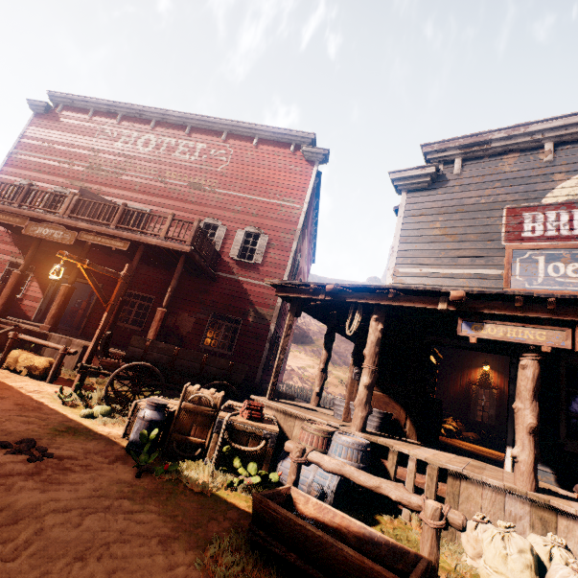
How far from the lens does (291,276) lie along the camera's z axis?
14539 millimetres

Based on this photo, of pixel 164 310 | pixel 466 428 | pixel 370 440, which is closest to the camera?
pixel 370 440

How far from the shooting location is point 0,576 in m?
2.02

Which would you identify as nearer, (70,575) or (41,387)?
(70,575)

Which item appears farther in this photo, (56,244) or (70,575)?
(56,244)

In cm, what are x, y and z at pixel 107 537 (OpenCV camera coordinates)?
(-156, 213, 266)

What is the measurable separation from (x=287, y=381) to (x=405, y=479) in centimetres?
2639

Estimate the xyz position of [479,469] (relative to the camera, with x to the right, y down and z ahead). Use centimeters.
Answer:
(310, 292, 507)

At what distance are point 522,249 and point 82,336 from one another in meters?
14.6

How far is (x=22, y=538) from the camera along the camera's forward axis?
235 cm

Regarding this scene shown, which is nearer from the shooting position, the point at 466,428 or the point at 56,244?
the point at 466,428

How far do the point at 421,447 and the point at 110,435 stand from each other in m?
5.55

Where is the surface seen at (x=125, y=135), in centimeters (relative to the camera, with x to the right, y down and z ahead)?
(-860, -805, 1584)

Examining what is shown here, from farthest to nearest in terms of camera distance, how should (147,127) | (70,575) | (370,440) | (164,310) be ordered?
(147,127)
(164,310)
(370,440)
(70,575)

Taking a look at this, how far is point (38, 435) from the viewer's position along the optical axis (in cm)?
431

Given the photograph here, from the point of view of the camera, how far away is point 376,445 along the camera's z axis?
566cm

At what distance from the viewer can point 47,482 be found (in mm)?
3238

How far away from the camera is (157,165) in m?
15.2

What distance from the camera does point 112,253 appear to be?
1396 centimetres

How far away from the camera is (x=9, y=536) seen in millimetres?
2363

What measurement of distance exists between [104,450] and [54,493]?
4.83ft

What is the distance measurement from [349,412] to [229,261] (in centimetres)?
871

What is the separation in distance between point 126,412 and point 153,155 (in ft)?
43.9
